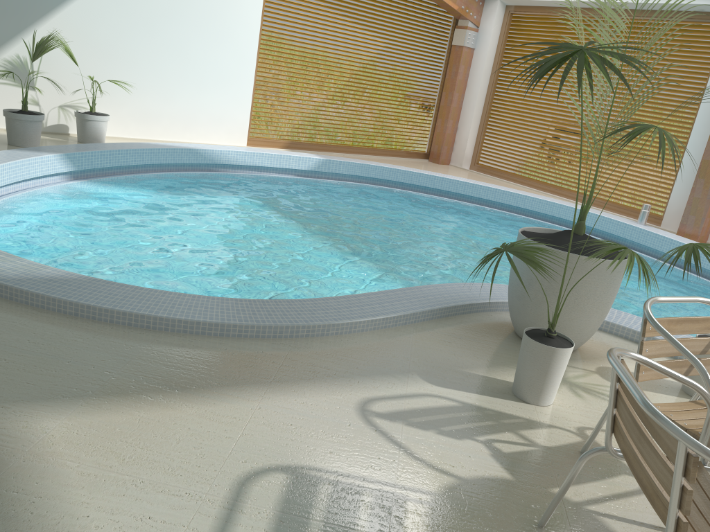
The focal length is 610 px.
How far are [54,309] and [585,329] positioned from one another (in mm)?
2924

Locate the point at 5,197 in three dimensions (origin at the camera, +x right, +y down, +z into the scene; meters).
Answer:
(-3.27, -0.64, 5.75)

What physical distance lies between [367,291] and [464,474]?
8.85 ft

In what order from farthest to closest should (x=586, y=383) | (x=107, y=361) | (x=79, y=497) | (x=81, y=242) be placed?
1. (x=81, y=242)
2. (x=586, y=383)
3. (x=107, y=361)
4. (x=79, y=497)

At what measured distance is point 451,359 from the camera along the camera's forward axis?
133 inches

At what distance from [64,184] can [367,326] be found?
181 inches

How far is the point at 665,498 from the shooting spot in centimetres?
159

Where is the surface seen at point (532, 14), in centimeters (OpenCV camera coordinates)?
(310, -439, 1071)

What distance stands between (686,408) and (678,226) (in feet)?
23.6

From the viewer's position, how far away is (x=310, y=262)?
545 centimetres

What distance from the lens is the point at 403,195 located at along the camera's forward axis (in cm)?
946

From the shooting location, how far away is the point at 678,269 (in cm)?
774

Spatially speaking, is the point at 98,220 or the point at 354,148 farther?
the point at 354,148

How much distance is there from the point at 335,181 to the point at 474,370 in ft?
22.0

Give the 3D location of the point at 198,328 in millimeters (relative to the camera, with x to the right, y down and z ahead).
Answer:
(-795, 319, 3127)

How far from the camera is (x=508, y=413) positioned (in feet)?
9.53

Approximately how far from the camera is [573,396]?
10.5ft

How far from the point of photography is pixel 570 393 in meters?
3.22

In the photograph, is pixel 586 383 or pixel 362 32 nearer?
pixel 586 383

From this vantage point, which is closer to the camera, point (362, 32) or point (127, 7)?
point (127, 7)

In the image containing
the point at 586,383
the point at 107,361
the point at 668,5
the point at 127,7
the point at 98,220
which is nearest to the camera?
the point at 107,361

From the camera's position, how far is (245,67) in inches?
362

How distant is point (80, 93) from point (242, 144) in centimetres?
246
